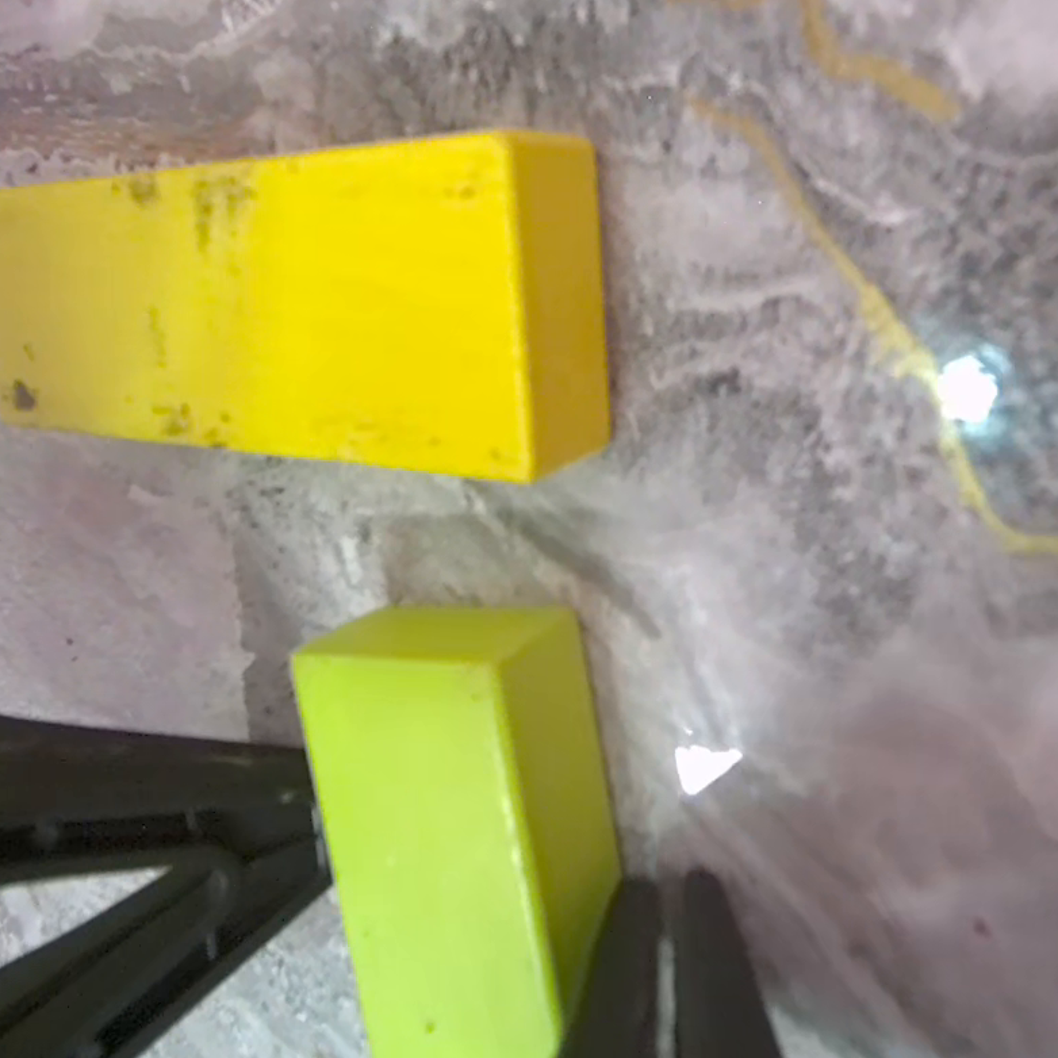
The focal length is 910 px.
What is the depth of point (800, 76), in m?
0.077
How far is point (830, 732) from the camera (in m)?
0.086
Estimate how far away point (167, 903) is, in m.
0.111
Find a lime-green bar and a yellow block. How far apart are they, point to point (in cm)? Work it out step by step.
Lime-green bar: at (453, 740), depth ≈ 9.0 cm
Yellow block: at (336, 306), depth ≈ 8.8 cm
Difference in the image plane ≈ 4.1 cm
Depth difference = 9.0 − 8.8 = 0.2 cm
Total distance = √(difference in the image plane² + depth difference²) = √(4.1² + 0.2²) = 4.1 cm
